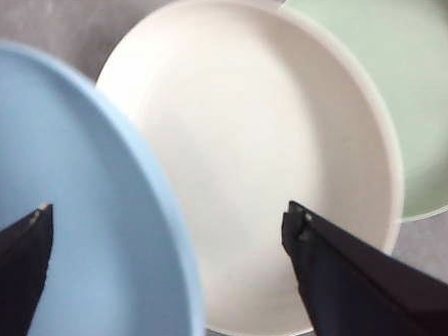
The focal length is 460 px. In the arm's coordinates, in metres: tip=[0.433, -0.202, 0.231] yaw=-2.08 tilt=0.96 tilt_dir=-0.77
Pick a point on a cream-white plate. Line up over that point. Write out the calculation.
Cream-white plate: pixel (254, 155)
Going straight down, the gripper lands at: (105, 282)
Gap right in the image: about 0.091 m
Gap up in the image: about 0.087 m
Image right, in the arm's axes = (cos(yaw), sin(yaw)) = (cos(-2.08), sin(-2.08)) = (-0.487, -0.873)
Image up, in the arm's axes = (-sin(yaw), cos(yaw)) = (0.873, -0.487)
Move = gap right * image right + gap up * image up = 0.091 * (-0.487, -0.873) + 0.087 * (0.873, -0.487) = (0.032, -0.122) m
Target = tip + move = (0.433, -0.202) + (0.032, -0.122) = (0.465, -0.324) m
Length of the move = sqrt(0.032^2 + (-0.122)^2) = 0.126 m
Lined up already (within 0.02 m)? 0.126 >= 0.02, so no
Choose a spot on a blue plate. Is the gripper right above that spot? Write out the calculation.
Blue plate: pixel (17, 186)
Going straight down, the gripper lands at: (105, 282)
Gap right in the image: about -0.042 m
Gap up in the image: about 0.048 m
Image right, in the arm's axes = (cos(yaw), sin(yaw)) = (cos(-2.08), sin(-2.08)) = (-0.487, -0.873)
Image up, in the arm's axes = (-sin(yaw), cos(yaw)) = (0.873, -0.487)
Move = gap right * image right + gap up * image up = -0.042 * (-0.487, -0.873) + 0.048 * (0.873, -0.487) = (0.062, 0.013) m
Target = tip + move = (0.433, -0.202) + (0.062, 0.013) = (0.495, -0.189) m
Length of the move = sqrt(0.062^2 + 0.013^2) = 0.063 m
Lined up (within 0.02 m)? 0.063 >= 0.02, so no
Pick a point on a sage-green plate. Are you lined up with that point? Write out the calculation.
Sage-green plate: pixel (418, 72)
Going straight down, the gripper lands at: (105, 282)
Gap right in the image: about 0.236 m
Gap up in the image: about 0.178 m
Image right, in the arm's axes = (cos(yaw), sin(yaw)) = (cos(-2.08), sin(-2.08)) = (-0.487, -0.873)
Image up, in the arm's axes = (-sin(yaw), cos(yaw)) = (0.873, -0.487)
Move = gap right * image right + gap up * image up = 0.236 * (-0.487, -0.873) + 0.178 * (0.873, -0.487) = (0.040, -0.293) m
Target = tip + move = (0.433, -0.202) + (0.040, -0.293) = (0.473, -0.495) m
Length of the move = sqrt(0.040^2 + (-0.293)^2) = 0.296 m
Lined up (within 0.02 m)? 0.296 >= 0.02, so no
